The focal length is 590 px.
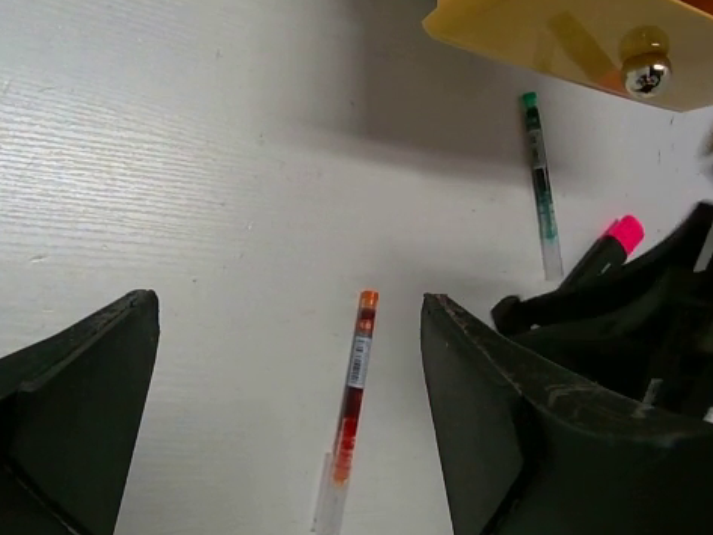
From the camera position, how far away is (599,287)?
12.22 inches

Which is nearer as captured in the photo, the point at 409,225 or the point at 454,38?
the point at 454,38

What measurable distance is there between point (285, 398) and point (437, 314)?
22.0cm

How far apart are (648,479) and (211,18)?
330 millimetres

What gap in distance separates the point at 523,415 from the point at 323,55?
321mm

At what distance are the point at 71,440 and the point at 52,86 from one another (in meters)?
0.237

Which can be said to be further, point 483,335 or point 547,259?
point 547,259

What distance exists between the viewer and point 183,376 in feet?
0.999

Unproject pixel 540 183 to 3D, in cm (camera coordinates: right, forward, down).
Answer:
(13.8, 45.4, -6.4)

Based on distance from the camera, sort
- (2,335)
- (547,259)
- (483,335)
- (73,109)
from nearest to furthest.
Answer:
(483,335), (2,335), (73,109), (547,259)

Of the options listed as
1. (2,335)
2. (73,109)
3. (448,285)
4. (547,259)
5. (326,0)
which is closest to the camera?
(2,335)

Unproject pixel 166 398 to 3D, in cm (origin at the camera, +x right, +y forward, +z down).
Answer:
(-9.7, 30.0, 6.7)

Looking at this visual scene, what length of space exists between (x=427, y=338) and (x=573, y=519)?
80 mm

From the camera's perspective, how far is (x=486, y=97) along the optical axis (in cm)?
43.6

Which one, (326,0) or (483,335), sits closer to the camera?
(483,335)

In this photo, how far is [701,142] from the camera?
1.937 ft

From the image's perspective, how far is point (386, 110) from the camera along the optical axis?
386 millimetres

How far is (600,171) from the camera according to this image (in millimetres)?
503

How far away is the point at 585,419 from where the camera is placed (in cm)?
7.4

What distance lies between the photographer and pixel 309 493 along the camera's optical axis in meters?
0.341

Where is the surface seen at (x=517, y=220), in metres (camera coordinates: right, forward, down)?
(0.118, 0.445, -0.035)

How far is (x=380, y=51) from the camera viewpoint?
385 millimetres

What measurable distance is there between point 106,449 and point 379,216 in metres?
0.281
